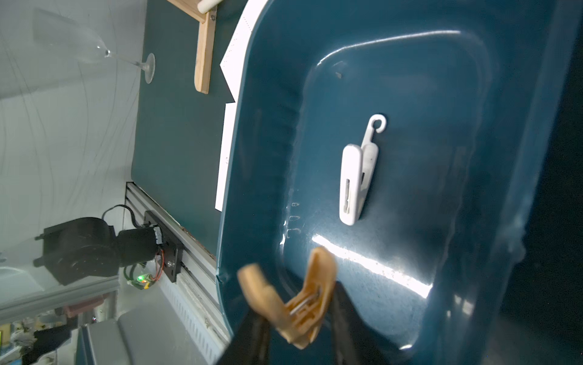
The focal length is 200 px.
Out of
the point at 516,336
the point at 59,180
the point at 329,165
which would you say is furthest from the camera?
the point at 59,180

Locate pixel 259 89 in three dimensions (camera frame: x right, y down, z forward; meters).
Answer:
(-0.031, -0.067, 0.165)

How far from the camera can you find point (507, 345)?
4.24 inches

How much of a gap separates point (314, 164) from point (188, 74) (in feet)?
1.099

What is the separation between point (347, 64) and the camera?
17.4 centimetres

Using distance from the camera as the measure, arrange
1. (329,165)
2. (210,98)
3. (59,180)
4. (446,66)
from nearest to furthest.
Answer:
(446,66) < (329,165) < (210,98) < (59,180)

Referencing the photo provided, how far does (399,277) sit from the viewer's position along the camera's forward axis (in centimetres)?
14.4

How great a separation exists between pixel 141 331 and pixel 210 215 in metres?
0.383

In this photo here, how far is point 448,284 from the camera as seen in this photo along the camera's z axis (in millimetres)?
123

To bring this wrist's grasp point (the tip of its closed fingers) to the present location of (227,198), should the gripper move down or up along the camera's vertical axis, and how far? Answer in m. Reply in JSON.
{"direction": "up", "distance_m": 0.036}

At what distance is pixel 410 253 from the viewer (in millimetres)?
139

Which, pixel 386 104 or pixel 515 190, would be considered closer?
pixel 515 190

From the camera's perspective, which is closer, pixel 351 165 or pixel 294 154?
pixel 351 165

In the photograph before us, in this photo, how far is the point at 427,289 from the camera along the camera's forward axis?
134 mm

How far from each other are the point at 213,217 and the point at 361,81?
261 mm

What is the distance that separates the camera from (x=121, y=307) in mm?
574

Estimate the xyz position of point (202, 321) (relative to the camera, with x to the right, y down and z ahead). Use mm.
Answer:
(-141, 197, 301)

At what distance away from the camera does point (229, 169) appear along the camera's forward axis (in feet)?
0.537

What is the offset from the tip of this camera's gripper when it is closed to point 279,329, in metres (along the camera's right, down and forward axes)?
(-0.007, 0.002, -0.019)

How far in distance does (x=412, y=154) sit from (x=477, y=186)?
39 millimetres

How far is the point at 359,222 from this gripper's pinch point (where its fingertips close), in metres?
0.086

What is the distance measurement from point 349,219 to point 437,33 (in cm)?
13.3

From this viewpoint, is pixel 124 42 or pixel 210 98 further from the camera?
pixel 124 42

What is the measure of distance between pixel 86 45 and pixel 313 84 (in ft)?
1.815

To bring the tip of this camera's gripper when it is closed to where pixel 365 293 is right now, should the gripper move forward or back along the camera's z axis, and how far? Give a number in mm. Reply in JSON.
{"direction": "forward", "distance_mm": 64}

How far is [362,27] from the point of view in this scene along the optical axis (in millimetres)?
158

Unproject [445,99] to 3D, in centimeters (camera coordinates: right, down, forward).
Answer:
(9.3, -4.6, 12.9)
